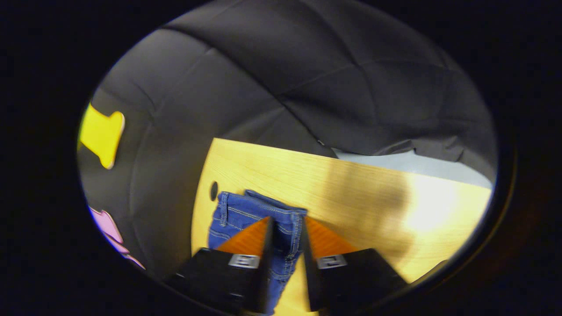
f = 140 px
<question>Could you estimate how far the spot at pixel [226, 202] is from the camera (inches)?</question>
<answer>The camera is 6.6 in from the spot at pixel [226, 202].</answer>
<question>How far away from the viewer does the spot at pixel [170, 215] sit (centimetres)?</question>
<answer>Close to 31.8 cm.</answer>
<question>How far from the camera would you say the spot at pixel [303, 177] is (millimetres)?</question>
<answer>I'd say 149 mm.</answer>
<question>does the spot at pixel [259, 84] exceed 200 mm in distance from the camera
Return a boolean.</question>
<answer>true</answer>
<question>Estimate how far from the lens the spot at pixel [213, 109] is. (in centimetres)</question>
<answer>Roughly 37.8 cm.</answer>
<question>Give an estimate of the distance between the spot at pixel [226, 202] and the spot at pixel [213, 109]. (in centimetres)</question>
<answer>I'd say 35.6 cm.</answer>
